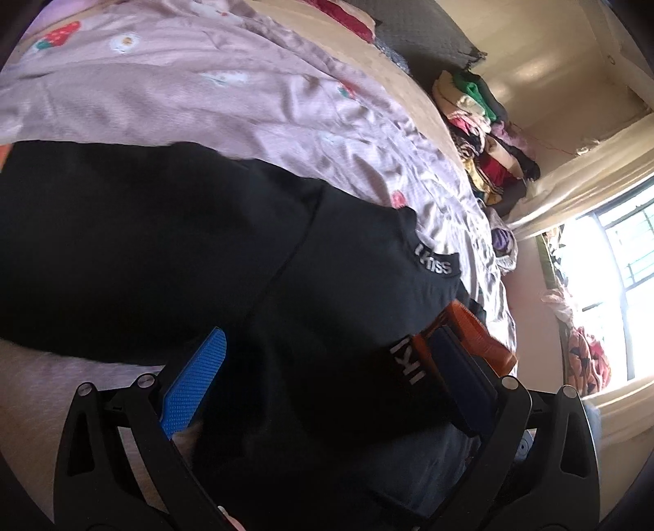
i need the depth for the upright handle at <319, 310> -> I can't find the upright handle in this picture.
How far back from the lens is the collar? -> Close to 0.312 m.
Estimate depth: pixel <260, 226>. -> Roughly 0.162 m from the viewpoint.
